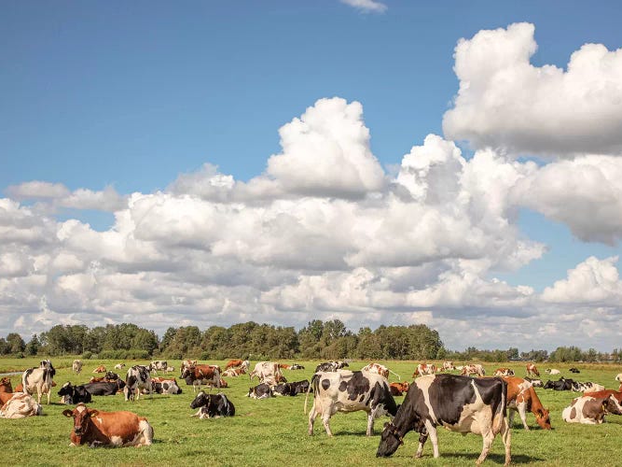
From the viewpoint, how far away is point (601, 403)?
26563mm

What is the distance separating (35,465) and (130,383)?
19.6 m

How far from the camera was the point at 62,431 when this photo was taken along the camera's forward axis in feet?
76.2

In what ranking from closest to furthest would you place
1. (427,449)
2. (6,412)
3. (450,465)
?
(450,465)
(427,449)
(6,412)

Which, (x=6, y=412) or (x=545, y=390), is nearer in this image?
(x=6, y=412)

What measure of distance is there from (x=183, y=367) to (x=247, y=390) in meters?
16.1

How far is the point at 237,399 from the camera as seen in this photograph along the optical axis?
37445mm

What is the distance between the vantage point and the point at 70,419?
26193 millimetres

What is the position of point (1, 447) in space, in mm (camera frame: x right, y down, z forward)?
(-10015, 6929, 19818)

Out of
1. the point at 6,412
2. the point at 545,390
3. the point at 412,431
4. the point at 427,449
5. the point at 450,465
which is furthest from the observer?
the point at 545,390

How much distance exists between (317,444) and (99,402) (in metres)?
18.6

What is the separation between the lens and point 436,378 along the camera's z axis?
58.7 feet

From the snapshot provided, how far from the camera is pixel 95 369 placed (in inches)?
2785

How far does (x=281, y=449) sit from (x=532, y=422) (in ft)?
40.8

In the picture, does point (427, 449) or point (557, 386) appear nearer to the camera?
point (427, 449)

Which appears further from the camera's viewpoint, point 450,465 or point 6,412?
point 6,412

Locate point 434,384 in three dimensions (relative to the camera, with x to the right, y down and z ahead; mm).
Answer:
(3580, 4385, 17787)

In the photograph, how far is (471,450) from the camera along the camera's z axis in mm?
19174

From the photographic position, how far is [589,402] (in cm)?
2674

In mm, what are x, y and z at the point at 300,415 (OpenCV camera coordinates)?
(-480, 8507, 28670)

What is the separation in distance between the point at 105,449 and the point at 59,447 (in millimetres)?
1641

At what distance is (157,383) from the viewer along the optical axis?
134 ft

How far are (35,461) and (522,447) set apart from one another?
1485cm
